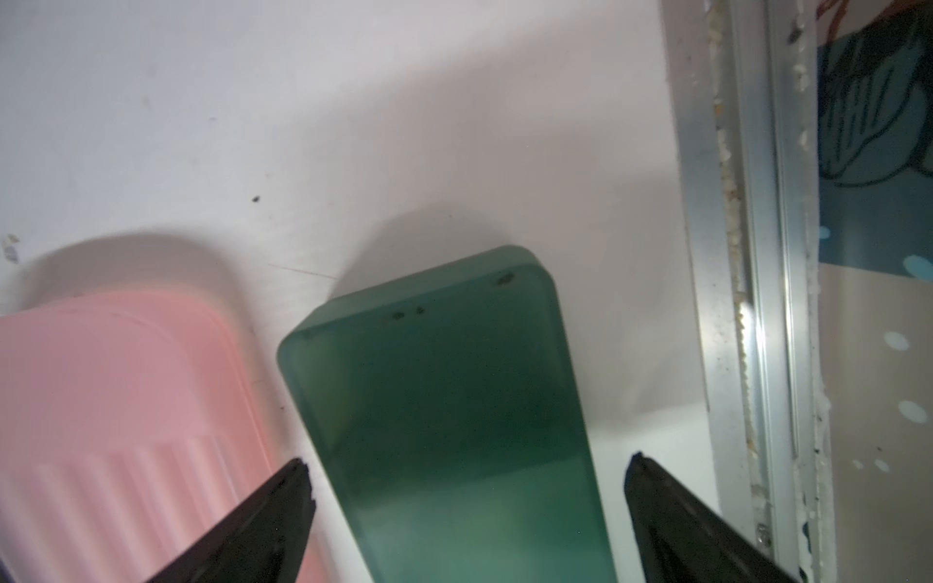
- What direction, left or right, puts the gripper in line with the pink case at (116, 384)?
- left
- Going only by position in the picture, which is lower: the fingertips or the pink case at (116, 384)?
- the fingertips
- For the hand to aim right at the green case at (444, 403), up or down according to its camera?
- up
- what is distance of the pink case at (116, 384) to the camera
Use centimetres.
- 9.4 centimeters
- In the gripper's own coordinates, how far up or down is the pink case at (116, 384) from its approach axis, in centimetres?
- up: 2.3 centimeters
